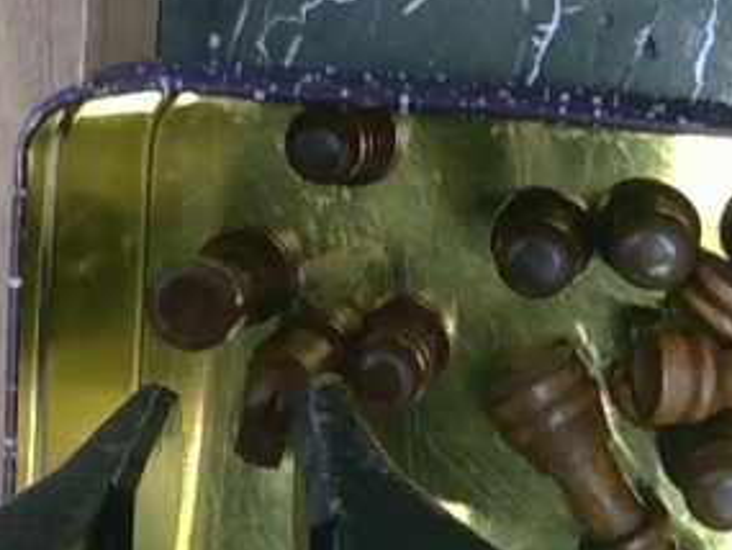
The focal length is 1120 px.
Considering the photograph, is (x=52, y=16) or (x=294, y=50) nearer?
(x=52, y=16)

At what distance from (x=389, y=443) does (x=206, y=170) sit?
0.182ft

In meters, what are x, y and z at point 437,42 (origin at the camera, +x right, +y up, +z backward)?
(0.011, 0.038, -0.183)

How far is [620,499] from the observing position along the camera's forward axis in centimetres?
17.1

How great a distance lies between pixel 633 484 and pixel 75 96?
0.10 m

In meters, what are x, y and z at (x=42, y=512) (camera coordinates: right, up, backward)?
(-0.029, -0.021, -0.097)

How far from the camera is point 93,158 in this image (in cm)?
15.3

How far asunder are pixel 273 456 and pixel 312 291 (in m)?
0.04

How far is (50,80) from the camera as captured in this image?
169mm

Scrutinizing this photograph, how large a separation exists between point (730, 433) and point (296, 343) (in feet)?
0.21

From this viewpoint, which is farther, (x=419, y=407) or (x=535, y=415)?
(x=419, y=407)

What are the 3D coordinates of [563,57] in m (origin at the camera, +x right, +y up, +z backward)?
(0.031, 0.034, -0.180)

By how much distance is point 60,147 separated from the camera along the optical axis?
0.14 meters

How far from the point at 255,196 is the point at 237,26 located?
29 millimetres

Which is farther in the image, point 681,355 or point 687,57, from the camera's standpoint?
point 687,57

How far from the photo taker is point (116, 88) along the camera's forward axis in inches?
5.42

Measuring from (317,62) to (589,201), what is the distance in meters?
0.05

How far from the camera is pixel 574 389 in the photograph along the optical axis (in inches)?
6.57

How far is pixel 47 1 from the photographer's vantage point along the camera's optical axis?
0.546 ft

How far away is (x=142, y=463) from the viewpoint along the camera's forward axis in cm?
11.8

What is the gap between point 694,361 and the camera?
0.16 metres
